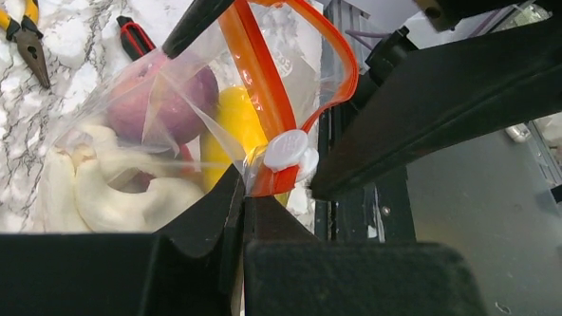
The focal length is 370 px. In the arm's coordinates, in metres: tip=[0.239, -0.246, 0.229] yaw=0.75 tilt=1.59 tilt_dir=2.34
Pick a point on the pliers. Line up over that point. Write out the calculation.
Pliers: at (23, 32)
Spot straight below the gripper: (244, 176)
Gap right in the image ≈ -0.181 m
Gap up in the image ≈ 0.242 m
Image right, in the arm's axes = (cos(yaw), sin(yaw)) = (cos(0.75), sin(0.75)) = (0.732, 0.682)
Image up, in the arm's axes = (-sin(yaw), cos(yaw)) = (-0.682, 0.732)
Move = gap right × image right + gap up × image up = -0.181 × (0.732, 0.682) + 0.242 × (-0.682, 0.732) = (-0.298, 0.054) m
Target = tip + move = (0.239, -0.246) + (-0.298, 0.054) = (-0.059, -0.192) m
Distance to move = √((-0.298)² + 0.054²) = 0.303 m
Lined up before moving (within 0.02 m)? 0.303 ≥ 0.02, so no
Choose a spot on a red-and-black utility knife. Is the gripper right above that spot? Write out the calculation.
Red-and-black utility knife: at (137, 44)
Spot straight below the gripper: (244, 176)
Gap right in the image ≈ -0.072 m
Gap up in the image ≈ 0.279 m
Image right, in the arm's axes = (cos(yaw), sin(yaw)) = (cos(0.75), sin(0.75)) = (0.732, 0.682)
Image up, in the arm's axes = (-sin(yaw), cos(yaw)) = (-0.682, 0.732)
Move = gap right × image right + gap up × image up = -0.072 × (0.732, 0.682) + 0.279 × (-0.682, 0.732) = (-0.243, 0.155) m
Target = tip + move = (0.239, -0.246) + (-0.243, 0.155) = (-0.004, -0.091) m
Distance to move = √((-0.243)² + 0.155²) = 0.288 m
Lined up (within 0.02 m)? 0.288 ≥ 0.02, so no
